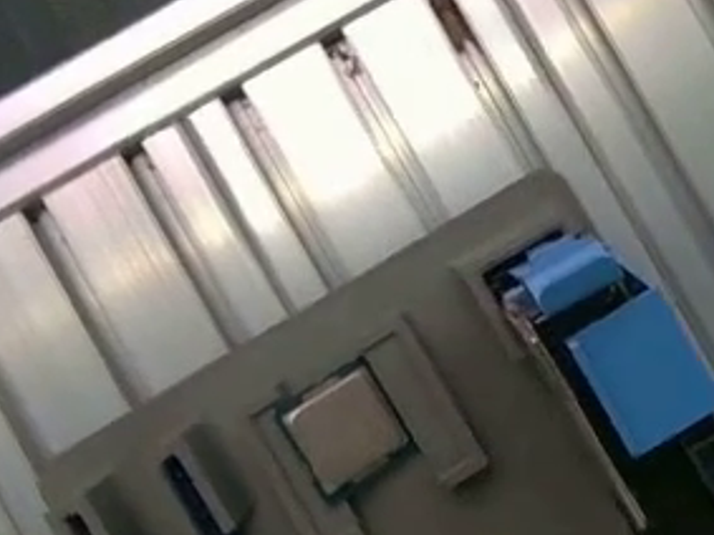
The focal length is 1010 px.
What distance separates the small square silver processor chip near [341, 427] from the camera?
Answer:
Maybe 32.8 cm.
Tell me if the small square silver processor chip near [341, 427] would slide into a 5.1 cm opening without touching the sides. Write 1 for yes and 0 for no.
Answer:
1
